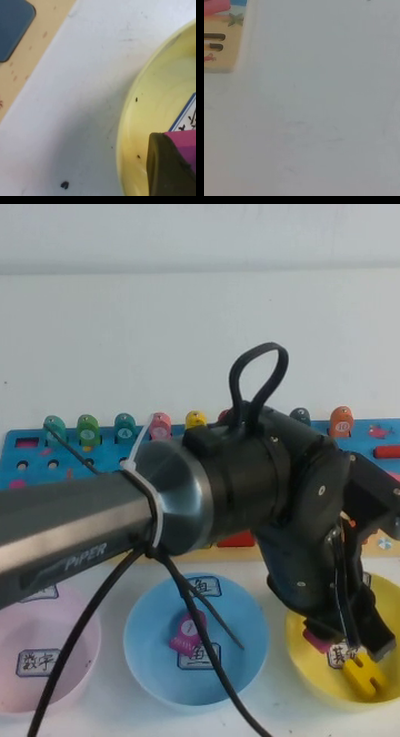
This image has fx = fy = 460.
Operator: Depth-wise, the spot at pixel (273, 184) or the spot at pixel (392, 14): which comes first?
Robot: The spot at pixel (273, 184).
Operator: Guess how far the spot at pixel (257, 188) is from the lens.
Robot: 26.9 centimeters.
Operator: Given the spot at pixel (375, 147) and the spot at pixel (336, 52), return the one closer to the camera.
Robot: The spot at pixel (375, 147).
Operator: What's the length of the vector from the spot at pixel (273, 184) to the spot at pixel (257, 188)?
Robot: 1.0 centimeters.
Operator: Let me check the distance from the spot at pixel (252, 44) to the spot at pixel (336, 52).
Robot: 6.9 centimeters.
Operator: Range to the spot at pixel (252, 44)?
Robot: 37.4 centimeters.
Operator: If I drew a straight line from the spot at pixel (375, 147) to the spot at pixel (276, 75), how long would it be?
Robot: 9.7 centimeters.
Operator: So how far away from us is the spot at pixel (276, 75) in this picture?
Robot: 34.5 centimeters.
